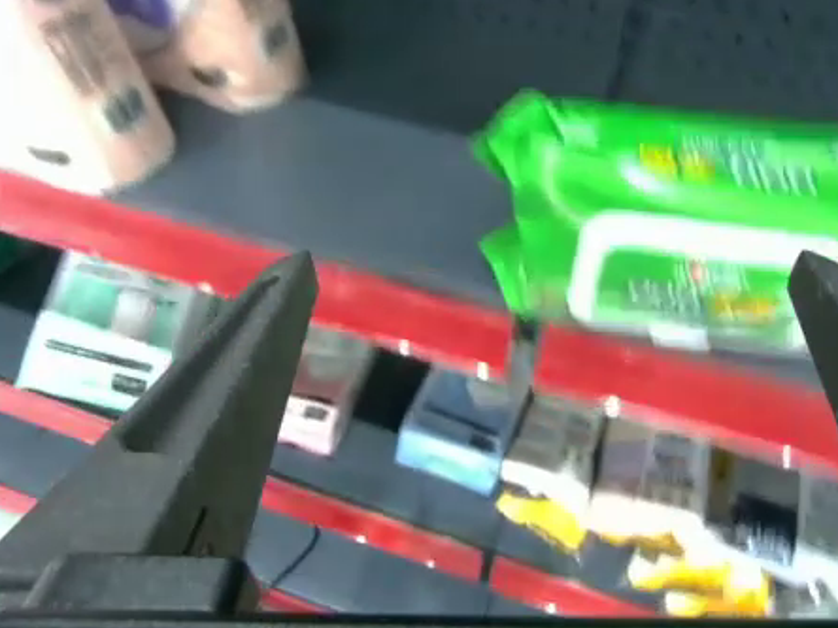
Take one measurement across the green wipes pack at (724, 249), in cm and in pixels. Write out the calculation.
Physical size ≈ 11.0 cm
Opposite edges: (715, 342), (739, 119)
Apparent size = √((739 - 715)² + (342 - 119)²) = 224 px
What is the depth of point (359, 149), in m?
0.42
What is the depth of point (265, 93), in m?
0.44
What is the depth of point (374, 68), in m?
0.49
